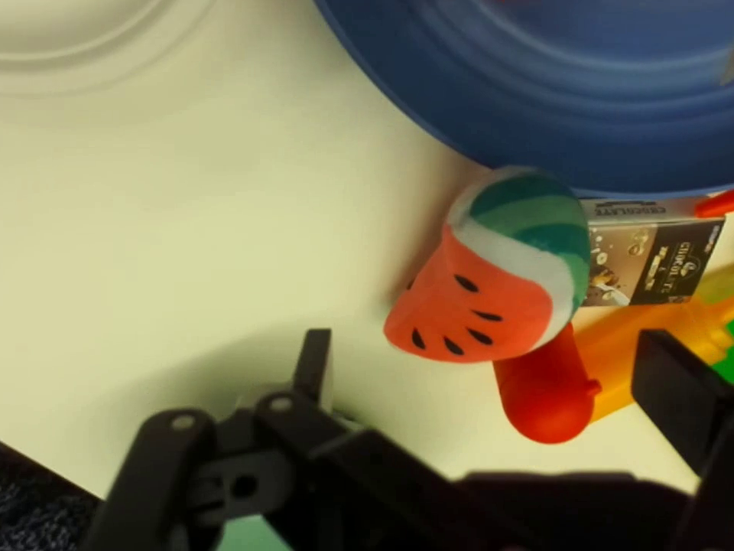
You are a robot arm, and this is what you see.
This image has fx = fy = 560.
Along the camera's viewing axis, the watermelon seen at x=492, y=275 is 0.17 m out.
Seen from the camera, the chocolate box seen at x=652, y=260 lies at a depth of 0.23 m.
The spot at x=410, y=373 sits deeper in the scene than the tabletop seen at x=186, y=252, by 0.06 m.
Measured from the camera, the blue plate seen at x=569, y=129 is 0.20 m away.
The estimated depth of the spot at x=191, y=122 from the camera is 0.21 m.
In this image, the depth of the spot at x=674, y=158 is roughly 0.19 m.
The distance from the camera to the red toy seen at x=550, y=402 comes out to 0.25 m.
